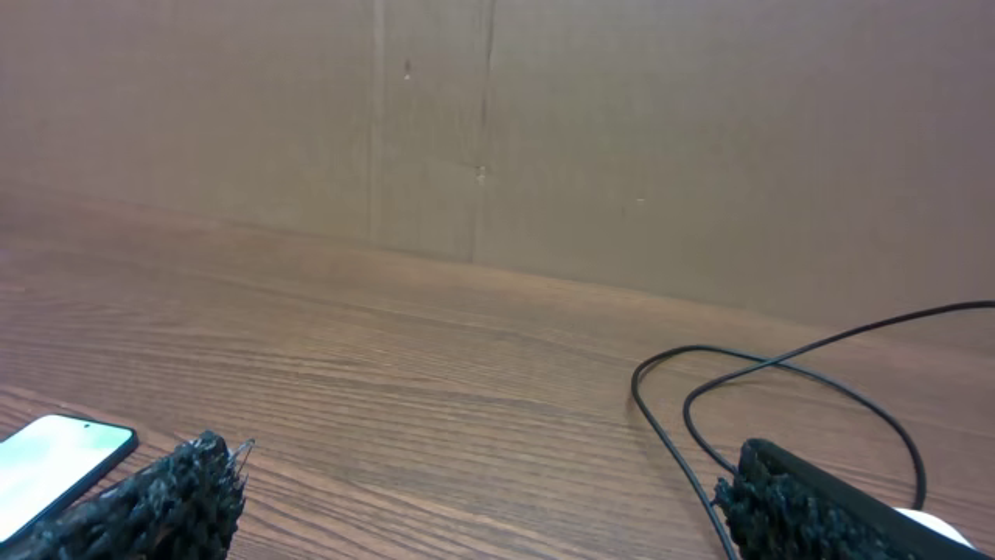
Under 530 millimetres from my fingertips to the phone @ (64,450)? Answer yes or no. yes
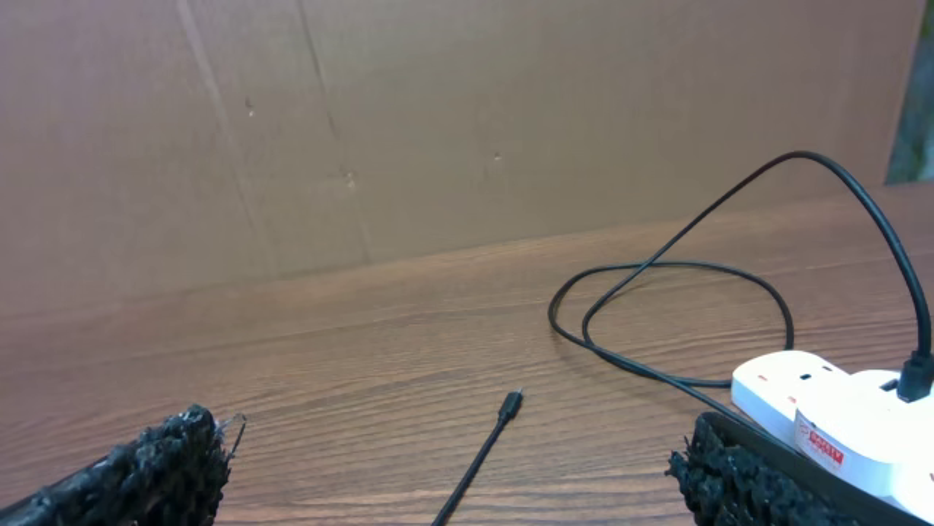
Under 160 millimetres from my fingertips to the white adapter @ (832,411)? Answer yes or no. no
